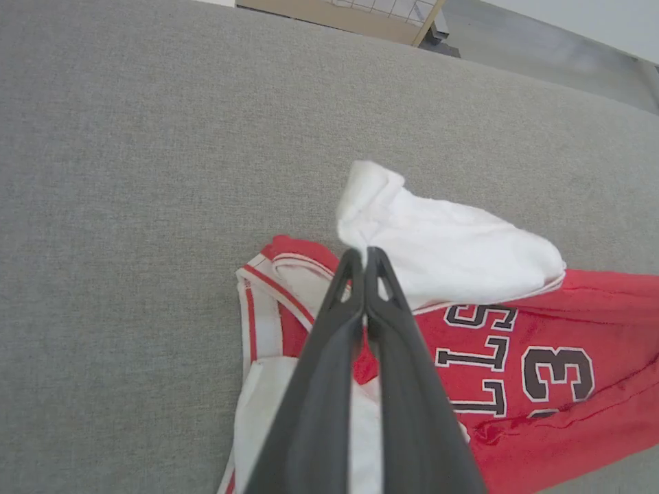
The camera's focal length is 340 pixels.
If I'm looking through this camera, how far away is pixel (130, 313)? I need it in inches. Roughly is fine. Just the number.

8

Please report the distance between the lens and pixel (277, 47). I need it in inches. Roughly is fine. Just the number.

12

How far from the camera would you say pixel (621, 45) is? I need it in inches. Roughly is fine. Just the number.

44

